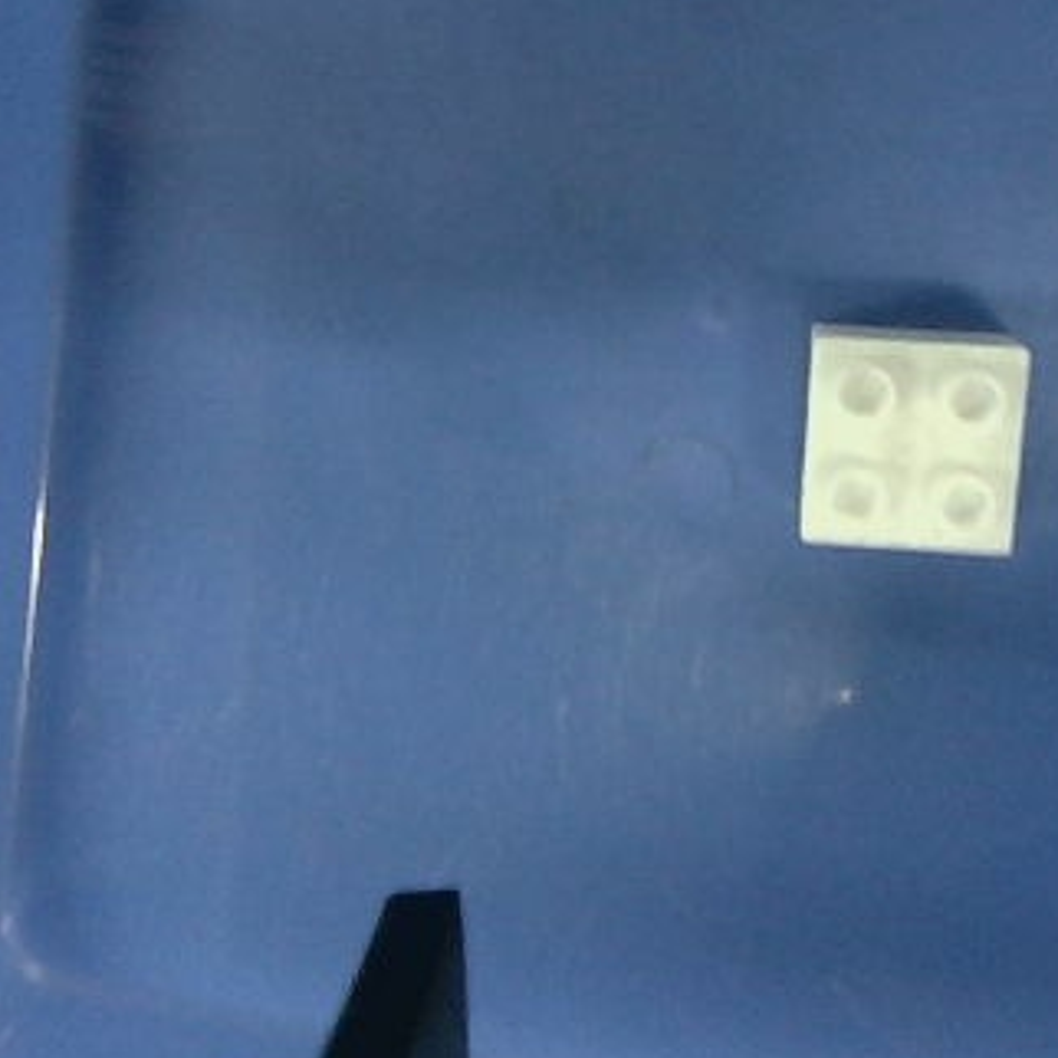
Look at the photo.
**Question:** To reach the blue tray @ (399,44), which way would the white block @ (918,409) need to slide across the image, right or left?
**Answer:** Left.

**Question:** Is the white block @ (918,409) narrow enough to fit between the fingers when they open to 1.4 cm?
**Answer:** No.

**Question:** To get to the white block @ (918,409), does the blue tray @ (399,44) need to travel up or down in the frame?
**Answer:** Down.

